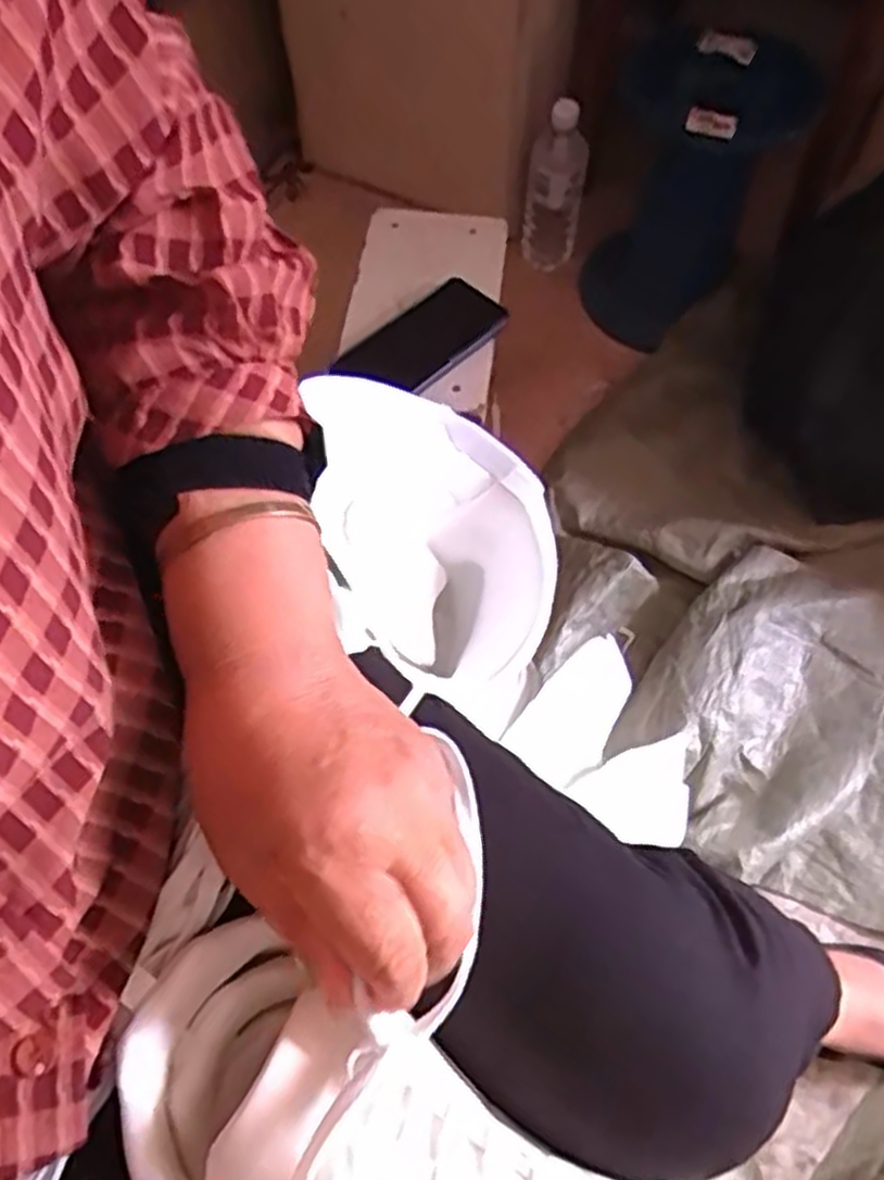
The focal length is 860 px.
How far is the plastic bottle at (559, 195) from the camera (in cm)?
100.5
